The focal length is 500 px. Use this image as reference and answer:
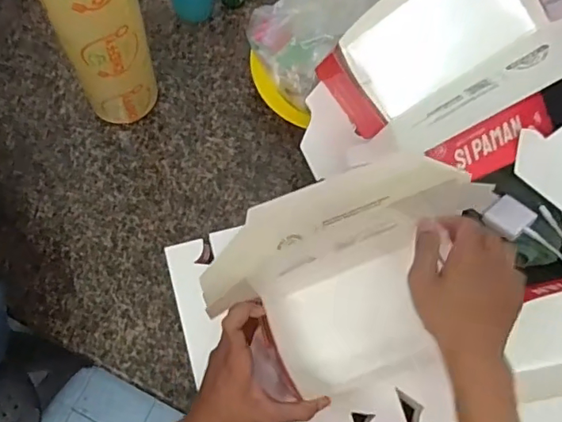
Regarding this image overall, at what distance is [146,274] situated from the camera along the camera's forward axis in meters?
0.639

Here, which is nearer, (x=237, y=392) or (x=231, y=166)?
(x=237, y=392)

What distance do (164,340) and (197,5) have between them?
0.464m

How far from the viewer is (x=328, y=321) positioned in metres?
0.545

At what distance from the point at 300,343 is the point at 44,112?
0.483 m

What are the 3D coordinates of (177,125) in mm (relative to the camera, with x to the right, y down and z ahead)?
(-152, -119, 709)

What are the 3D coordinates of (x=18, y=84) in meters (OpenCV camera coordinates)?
(-0.386, -0.184, 0.705)

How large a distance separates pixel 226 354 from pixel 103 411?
1.046m

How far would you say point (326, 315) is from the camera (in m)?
0.545

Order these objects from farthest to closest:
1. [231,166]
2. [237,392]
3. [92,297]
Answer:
[231,166] > [92,297] > [237,392]

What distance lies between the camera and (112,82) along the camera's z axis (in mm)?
600

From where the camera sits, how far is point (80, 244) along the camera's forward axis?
641mm

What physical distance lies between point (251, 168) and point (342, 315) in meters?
0.256

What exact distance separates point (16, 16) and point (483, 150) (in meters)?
0.663

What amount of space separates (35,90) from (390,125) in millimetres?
495

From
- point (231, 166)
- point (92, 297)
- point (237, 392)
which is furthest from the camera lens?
point (231, 166)

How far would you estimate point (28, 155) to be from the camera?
67.3 centimetres

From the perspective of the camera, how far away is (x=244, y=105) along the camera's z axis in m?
0.730

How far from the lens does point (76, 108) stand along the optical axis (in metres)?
0.705

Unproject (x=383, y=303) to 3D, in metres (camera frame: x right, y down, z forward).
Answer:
(0.104, 0.100, 0.553)

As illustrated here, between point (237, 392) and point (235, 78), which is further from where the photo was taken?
point (235, 78)

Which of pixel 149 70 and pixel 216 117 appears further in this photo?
pixel 216 117

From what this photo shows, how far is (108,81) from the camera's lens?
0.594m
